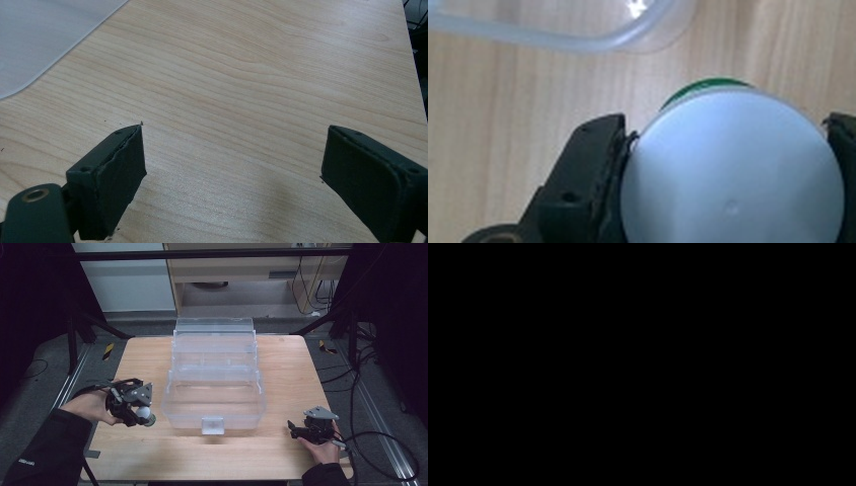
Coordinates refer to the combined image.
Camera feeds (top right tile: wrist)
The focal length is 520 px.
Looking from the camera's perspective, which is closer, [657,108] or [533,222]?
[533,222]

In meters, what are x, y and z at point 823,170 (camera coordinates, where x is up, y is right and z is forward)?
(-0.008, 0.029, 0.082)

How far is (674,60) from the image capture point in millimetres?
260

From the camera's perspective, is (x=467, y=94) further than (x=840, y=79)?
Yes

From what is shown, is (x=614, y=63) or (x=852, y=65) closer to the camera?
(x=852, y=65)

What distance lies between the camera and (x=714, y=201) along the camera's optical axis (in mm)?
81

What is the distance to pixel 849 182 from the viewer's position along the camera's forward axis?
8.4cm

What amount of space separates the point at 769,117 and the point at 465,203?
242 mm

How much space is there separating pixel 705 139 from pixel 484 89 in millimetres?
221

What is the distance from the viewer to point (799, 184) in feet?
0.266

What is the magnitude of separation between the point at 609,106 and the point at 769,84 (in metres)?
0.081

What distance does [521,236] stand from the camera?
0.070m

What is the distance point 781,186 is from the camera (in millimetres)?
81

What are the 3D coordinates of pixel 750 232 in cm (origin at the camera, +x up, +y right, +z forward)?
(-1.8, 1.7, 8.1)

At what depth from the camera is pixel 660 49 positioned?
26.1 centimetres

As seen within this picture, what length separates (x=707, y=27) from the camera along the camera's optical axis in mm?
256

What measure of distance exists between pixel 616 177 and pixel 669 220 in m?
0.012
